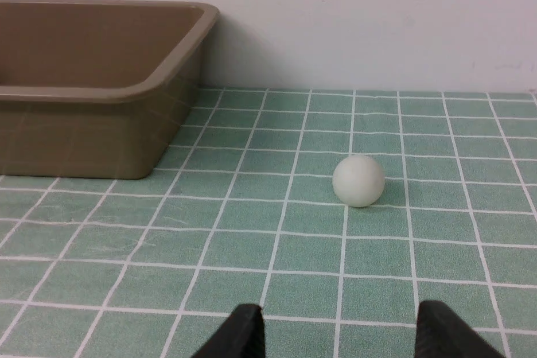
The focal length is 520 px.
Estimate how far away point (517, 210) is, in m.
0.399
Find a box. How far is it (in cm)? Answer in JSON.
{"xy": [60, 93], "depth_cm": 36.5}
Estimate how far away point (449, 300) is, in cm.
32.5
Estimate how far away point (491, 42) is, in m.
0.530
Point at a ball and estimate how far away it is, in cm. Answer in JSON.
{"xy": [358, 180], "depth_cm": 38.9}
